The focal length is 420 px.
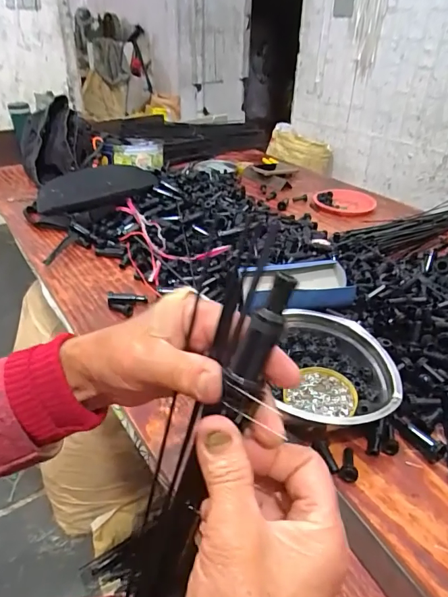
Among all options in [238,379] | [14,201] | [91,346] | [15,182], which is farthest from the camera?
[15,182]

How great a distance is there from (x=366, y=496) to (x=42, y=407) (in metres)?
0.34

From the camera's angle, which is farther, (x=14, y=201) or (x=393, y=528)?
(x=14, y=201)

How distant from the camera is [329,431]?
1.641ft

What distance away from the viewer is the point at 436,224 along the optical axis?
1.03m

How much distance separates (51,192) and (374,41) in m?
2.12

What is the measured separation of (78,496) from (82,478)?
0.07 m

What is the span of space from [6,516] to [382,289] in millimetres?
1215

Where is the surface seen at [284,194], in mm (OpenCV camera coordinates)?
(181, -313, 1276)

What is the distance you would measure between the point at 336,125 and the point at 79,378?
2.71 m

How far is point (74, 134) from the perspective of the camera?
48.24 inches

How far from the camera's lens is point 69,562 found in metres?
1.11

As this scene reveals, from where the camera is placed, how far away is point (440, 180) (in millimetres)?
2201

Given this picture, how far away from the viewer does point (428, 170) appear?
7.305 ft

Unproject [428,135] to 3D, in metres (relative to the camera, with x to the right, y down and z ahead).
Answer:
(1.056, -0.846, 2.196)

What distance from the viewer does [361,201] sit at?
3.910ft

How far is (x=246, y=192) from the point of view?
121.1cm

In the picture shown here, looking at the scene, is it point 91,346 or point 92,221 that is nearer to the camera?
point 91,346

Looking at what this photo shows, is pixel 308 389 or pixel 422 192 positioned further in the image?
pixel 422 192

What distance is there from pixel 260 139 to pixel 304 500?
1862mm

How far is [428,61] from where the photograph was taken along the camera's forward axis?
2.11 m

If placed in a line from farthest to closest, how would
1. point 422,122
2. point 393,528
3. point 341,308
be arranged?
point 422,122, point 341,308, point 393,528

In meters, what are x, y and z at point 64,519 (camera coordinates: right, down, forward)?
(-0.444, 0.615, 1.181)
